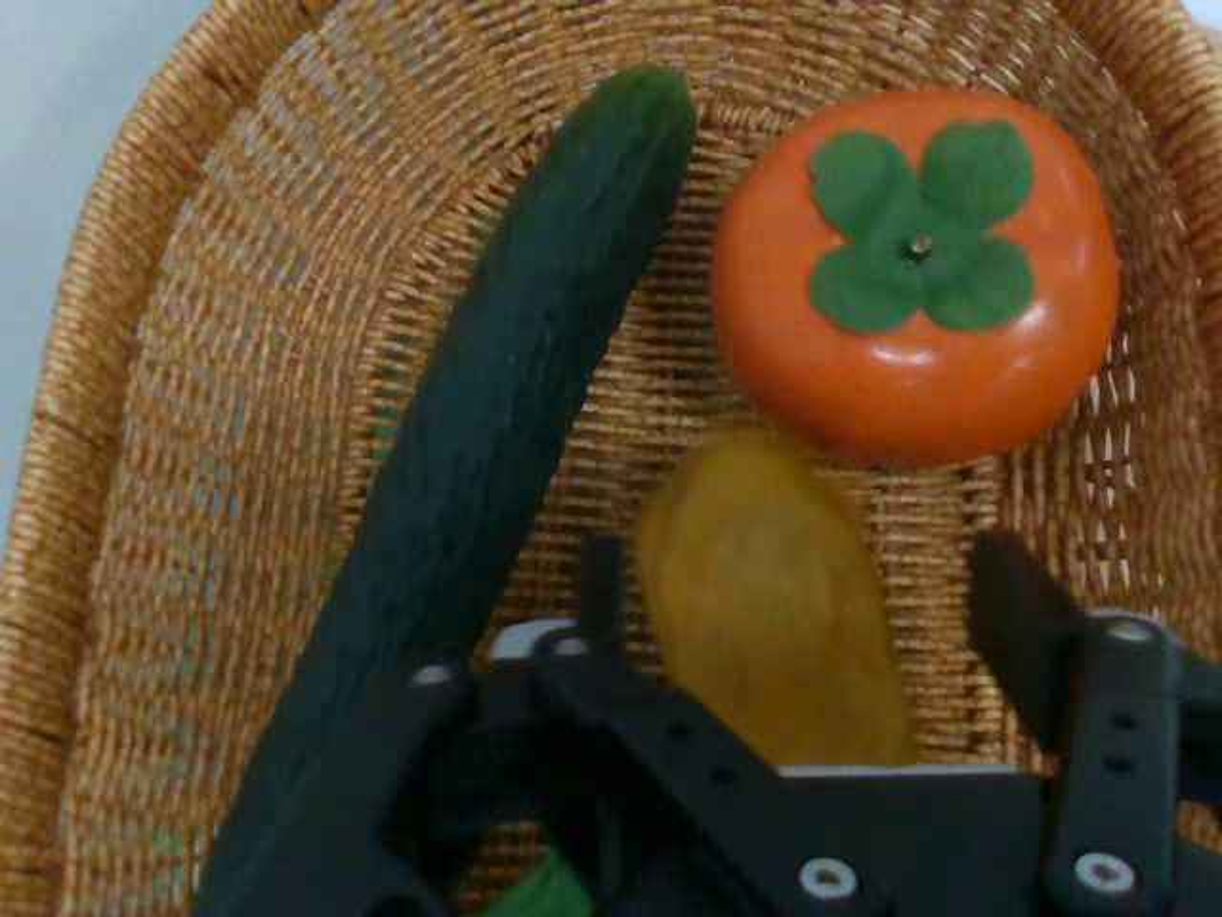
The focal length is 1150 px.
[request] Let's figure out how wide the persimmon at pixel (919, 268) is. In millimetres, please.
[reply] Around 85 mm across.
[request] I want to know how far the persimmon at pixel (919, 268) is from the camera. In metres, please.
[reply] That's 0.245 m.
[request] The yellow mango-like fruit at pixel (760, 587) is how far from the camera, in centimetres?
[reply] Around 25.8 cm.
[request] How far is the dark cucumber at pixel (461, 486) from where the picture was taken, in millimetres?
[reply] The depth is 264 mm.
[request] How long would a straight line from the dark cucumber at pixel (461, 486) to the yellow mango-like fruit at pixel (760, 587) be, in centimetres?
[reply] approx 7.2 cm
